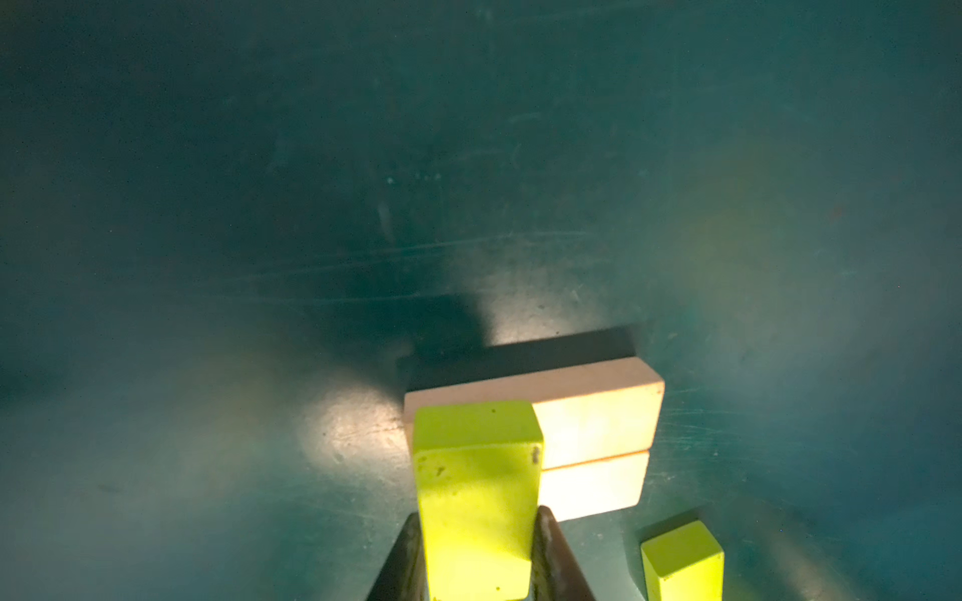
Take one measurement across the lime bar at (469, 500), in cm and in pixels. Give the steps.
Actual size ≈ 2.8 cm
Edges: (418, 500), (537, 500)
Size in the image = 537 − 418 = 119 px
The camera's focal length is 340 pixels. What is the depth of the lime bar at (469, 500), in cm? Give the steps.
Depth = focal length × actual size / size in the image = 340 × 2.8 / 119 = 8.0 cm
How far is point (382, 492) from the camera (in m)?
0.118
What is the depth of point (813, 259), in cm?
10.6
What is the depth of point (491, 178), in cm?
8.1
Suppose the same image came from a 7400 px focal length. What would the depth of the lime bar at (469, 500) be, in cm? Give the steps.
Depth = focal length × actual size / size in the image = 7400 × 2.8 / 119 = 174.1 cm
